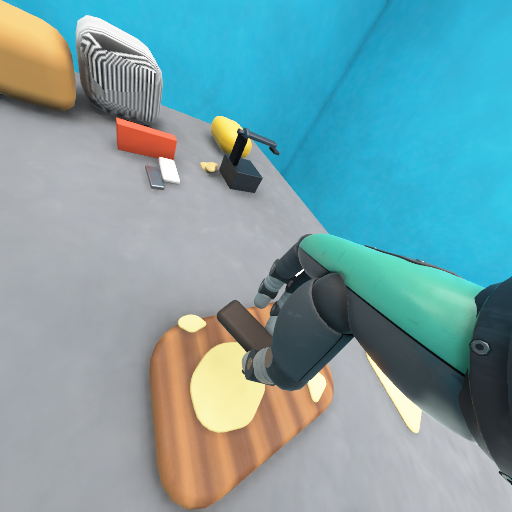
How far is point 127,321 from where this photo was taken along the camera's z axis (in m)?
0.246

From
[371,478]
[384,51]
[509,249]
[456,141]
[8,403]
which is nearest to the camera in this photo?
[8,403]

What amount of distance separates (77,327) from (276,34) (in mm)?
2429

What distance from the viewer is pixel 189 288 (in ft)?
1.031

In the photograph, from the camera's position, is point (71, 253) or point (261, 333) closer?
point (261, 333)

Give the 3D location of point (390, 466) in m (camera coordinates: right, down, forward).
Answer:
(0.206, 0.322, 0.286)

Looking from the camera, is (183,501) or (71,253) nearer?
(183,501)

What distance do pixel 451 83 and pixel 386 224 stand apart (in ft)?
3.745

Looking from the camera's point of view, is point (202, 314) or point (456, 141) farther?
point (456, 141)

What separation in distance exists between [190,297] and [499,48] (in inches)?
99.51

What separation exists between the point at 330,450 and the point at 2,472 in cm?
34.0

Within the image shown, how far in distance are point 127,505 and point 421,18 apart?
3.029m

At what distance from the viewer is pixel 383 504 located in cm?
25.1

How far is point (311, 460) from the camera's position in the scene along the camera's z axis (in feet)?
0.801

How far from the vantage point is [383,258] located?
8.3 cm

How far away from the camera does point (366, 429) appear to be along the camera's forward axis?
305 mm

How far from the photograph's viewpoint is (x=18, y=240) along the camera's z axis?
0.245 meters

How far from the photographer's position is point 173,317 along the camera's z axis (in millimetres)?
275

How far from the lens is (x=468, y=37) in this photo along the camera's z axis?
1.389m

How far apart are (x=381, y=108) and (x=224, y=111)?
5.098 feet

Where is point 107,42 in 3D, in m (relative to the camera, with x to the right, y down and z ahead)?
(-0.331, -0.476, 0.417)

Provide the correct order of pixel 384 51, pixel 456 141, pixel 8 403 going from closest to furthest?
pixel 8 403
pixel 456 141
pixel 384 51

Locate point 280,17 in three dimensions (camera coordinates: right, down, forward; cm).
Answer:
(19.9, -193.7, 151.9)
